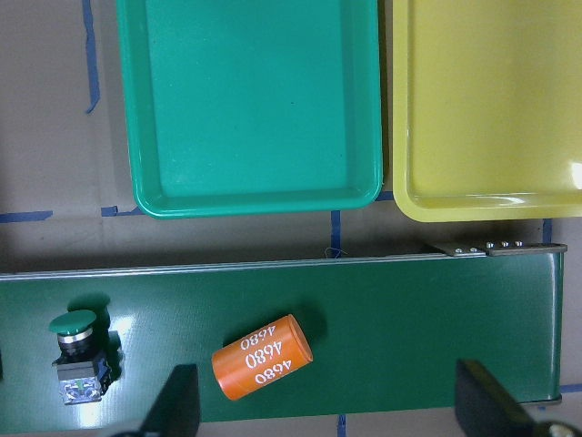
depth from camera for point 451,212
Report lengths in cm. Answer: about 43.3 cm
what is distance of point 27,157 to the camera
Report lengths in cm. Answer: about 43.9 cm
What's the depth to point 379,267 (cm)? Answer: about 39.4 cm
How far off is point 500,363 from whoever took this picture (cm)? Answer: about 40.9 cm
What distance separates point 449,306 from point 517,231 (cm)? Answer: about 13.9 cm
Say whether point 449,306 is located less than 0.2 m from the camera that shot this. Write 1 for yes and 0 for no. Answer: 0
